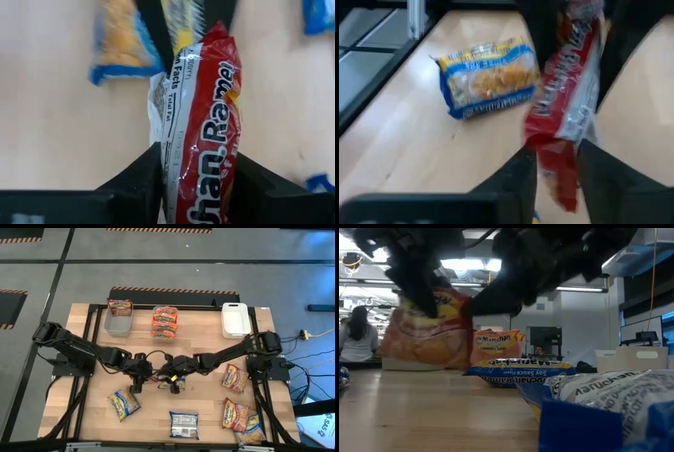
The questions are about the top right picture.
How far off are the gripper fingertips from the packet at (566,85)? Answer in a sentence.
Measured at the fingertips, my distance to the packet at (566,85) is 3.5 cm.
